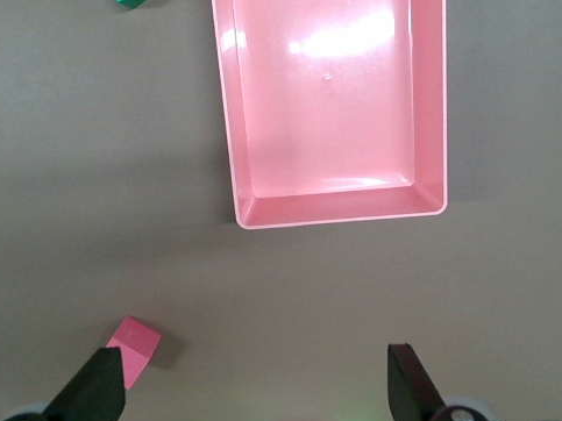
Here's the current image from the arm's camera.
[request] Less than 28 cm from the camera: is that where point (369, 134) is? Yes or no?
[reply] no
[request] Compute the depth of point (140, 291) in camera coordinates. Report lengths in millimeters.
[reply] 656 mm
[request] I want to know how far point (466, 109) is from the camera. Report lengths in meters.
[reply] 0.565 m
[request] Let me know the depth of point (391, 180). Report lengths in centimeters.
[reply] 59.5 cm
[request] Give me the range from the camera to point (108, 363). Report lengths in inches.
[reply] 5.5 in
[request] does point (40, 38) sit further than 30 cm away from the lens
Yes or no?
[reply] yes
